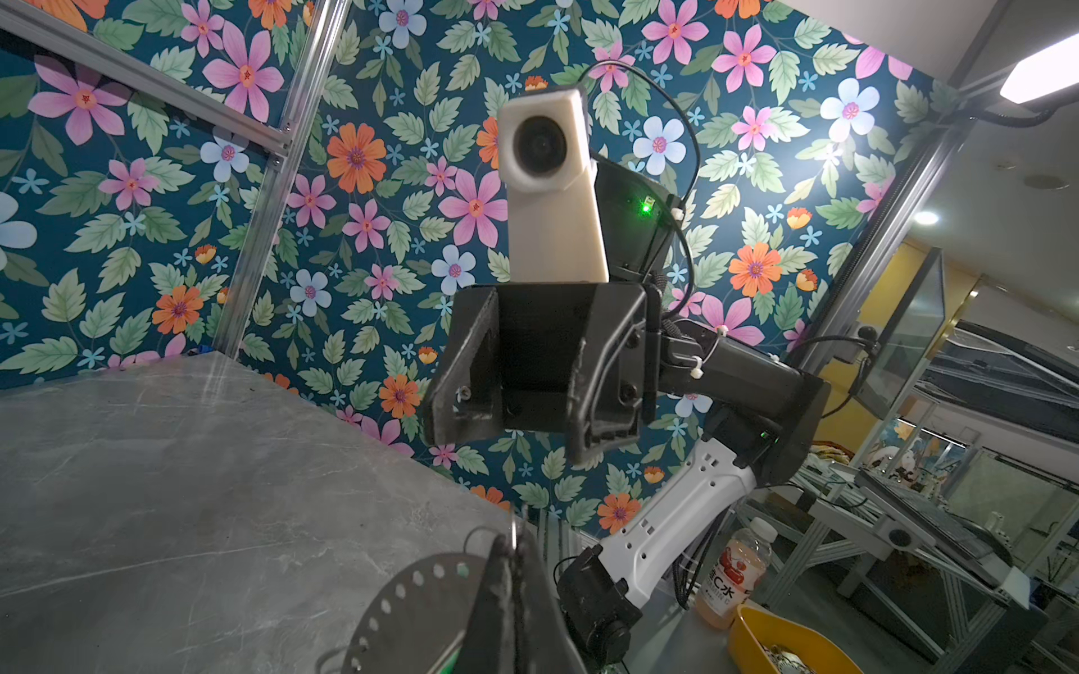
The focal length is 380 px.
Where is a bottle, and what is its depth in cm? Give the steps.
Location: (739, 569)
Edges: (706, 621), (768, 523)
Span in the image = √((768 - 706)² + (621 - 523)²) = 116 px
Physical span ≈ 19.9 cm
Depth = focal length · physical span / span in the image = 380 · 19.9 / 116 = 65.2 cm
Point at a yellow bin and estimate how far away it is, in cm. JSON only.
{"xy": [743, 642], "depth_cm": 61.0}
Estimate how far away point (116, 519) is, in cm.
39.0
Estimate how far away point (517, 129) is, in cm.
15.7
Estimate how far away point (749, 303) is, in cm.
67.7
